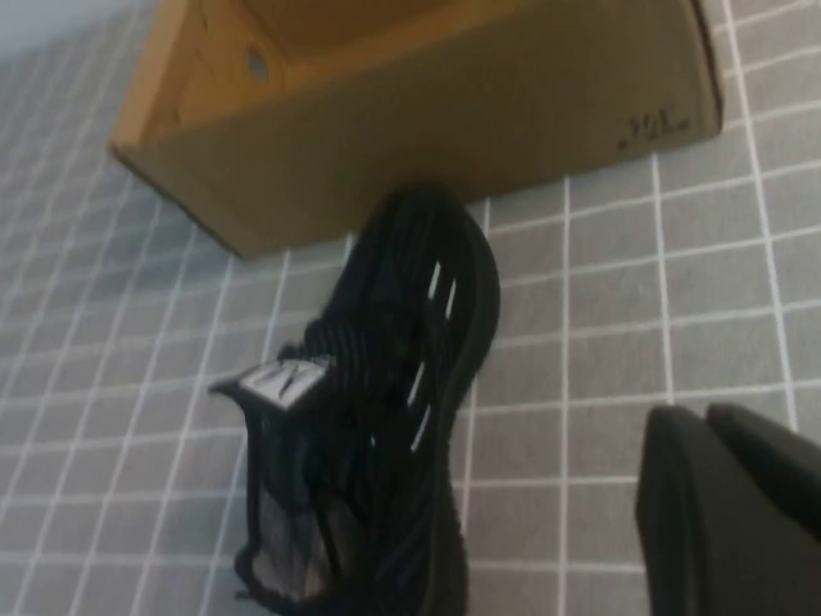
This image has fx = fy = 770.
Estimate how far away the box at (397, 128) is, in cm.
43.2
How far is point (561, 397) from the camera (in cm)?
37.7
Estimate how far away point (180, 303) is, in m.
0.55
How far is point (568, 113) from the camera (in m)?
0.40
